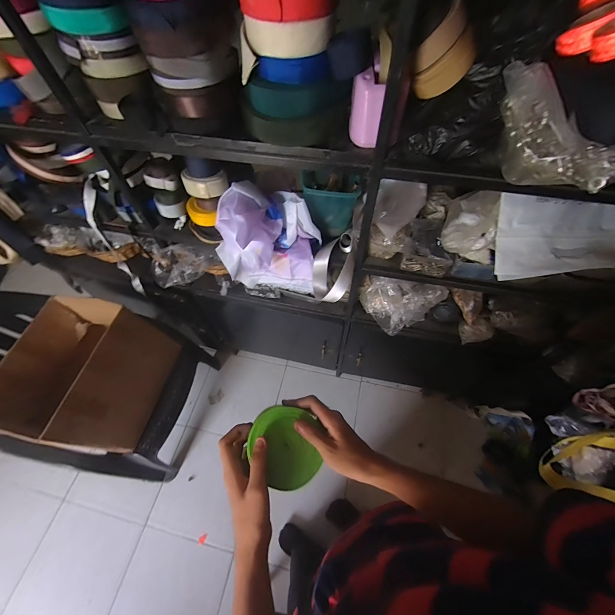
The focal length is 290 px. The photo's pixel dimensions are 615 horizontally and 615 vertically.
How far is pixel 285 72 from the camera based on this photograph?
1.392 ft

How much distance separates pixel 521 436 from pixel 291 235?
1.373 metres

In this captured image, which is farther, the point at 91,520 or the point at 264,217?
the point at 91,520

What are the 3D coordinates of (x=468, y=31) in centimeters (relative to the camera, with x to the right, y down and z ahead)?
(20.3, -34.8, 36.1)

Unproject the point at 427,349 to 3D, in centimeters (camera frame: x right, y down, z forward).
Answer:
(57.5, 20.3, 137.7)

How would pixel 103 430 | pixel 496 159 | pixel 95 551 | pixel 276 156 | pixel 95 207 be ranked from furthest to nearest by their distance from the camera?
pixel 95 551 > pixel 103 430 > pixel 95 207 > pixel 276 156 > pixel 496 159

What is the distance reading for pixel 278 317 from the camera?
4.967ft

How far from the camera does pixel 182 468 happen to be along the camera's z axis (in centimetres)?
128.8

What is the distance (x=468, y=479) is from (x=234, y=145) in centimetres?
154.7

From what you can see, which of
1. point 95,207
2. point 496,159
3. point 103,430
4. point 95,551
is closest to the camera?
point 496,159

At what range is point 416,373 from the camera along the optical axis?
1.426 metres

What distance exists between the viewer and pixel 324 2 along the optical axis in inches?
15.07

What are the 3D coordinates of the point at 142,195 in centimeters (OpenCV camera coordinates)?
(-40.5, -27.6, 70.4)

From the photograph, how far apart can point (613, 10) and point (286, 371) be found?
4.692 feet

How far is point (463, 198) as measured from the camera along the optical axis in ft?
2.008

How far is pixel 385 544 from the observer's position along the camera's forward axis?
399 mm

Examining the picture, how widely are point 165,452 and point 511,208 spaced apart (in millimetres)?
1505

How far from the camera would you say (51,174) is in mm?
666

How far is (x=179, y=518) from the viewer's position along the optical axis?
1.216 meters

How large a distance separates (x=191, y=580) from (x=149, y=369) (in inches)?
33.49

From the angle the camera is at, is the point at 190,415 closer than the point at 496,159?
No

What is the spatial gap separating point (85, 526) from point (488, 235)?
1.818 m

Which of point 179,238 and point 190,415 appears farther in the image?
point 190,415
